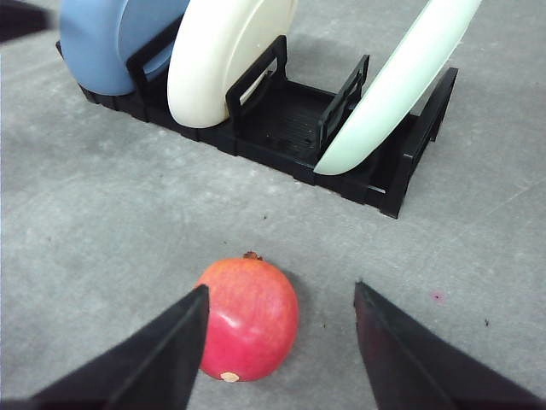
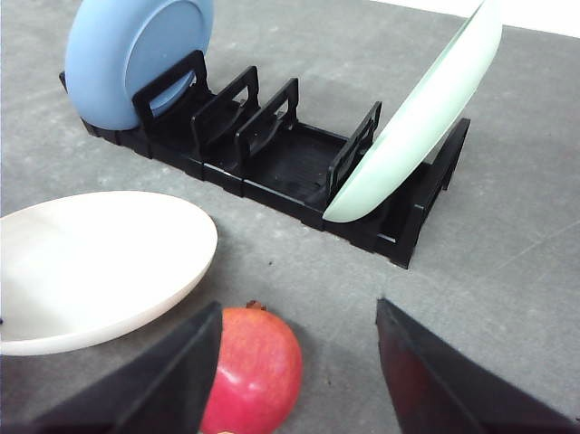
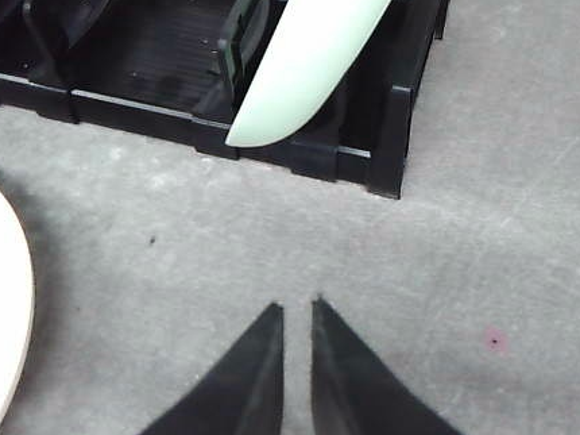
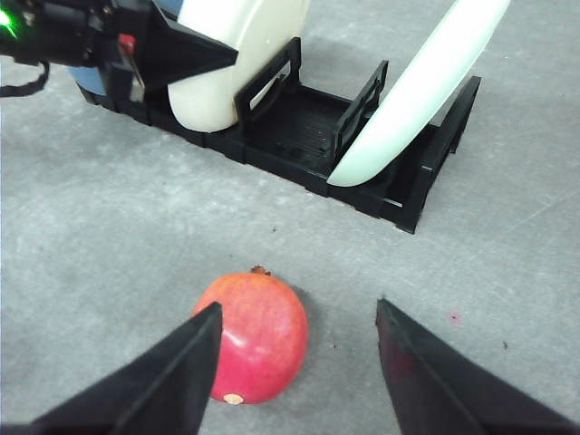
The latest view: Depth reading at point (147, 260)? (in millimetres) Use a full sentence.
From where the picture was taken, point (147, 260) is about 346 mm away.
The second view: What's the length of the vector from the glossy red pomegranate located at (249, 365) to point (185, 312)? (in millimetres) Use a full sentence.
The segment joining the glossy red pomegranate located at (249, 365) and point (185, 312) has a length of 122 mm.
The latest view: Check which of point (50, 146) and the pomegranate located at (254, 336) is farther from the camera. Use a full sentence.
Of the pair point (50, 146) and the pomegranate located at (254, 336), the one farther out is point (50, 146).
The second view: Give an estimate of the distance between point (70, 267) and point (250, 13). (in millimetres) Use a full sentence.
A straight line from point (70, 267) to point (250, 13) would be 519 mm long.
